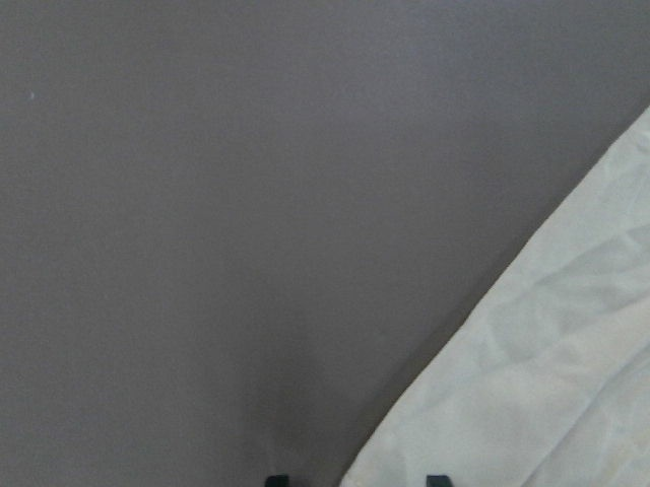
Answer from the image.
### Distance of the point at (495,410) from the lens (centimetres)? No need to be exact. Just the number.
17

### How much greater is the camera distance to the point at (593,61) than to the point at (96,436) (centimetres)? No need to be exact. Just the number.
6

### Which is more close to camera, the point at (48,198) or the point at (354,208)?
point at (48,198)

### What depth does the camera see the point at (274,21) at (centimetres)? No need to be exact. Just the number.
18

